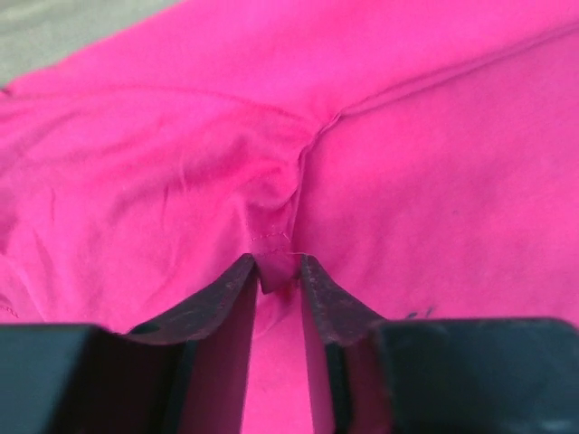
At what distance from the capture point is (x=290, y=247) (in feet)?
0.52

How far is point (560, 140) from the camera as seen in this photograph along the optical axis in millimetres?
134

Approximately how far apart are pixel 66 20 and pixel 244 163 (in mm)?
105

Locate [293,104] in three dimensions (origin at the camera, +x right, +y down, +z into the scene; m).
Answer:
(0.001, -0.048, 0.145)

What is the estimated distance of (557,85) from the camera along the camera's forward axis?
0.13 metres

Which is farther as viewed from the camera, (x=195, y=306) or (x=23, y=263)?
(x=23, y=263)

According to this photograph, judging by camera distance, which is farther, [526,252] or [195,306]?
[526,252]

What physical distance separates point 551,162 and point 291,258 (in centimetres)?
10.9

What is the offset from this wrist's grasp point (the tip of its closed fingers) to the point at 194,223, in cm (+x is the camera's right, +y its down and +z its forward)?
(-4.1, -1.5, 2.1)

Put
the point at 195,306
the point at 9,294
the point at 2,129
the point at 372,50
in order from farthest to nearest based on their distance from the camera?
1. the point at 9,294
2. the point at 2,129
3. the point at 372,50
4. the point at 195,306

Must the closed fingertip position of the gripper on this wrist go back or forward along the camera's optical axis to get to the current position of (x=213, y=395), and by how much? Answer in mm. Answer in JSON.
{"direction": "back", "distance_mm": 91}

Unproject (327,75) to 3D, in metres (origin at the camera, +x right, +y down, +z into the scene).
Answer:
(0.014, -0.058, 0.140)

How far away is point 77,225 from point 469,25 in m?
0.20

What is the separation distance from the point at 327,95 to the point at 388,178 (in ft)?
0.14

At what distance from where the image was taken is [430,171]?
0.14 metres

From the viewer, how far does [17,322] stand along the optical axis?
0.692 ft

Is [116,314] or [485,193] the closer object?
[485,193]

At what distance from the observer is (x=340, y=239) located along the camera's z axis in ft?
0.51

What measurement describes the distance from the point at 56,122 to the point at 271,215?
0.390ft

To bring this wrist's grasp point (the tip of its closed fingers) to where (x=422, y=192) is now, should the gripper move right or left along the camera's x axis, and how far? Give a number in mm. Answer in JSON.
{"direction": "right", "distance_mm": 60}

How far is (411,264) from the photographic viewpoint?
155mm

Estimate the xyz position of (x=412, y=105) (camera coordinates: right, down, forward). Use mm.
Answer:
(47, -46, 137)

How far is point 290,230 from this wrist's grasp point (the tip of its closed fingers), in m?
0.02

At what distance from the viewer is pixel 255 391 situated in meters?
0.19

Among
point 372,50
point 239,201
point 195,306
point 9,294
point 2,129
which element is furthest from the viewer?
point 9,294

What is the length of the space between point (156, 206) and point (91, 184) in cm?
3.7

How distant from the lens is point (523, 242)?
5.73 inches
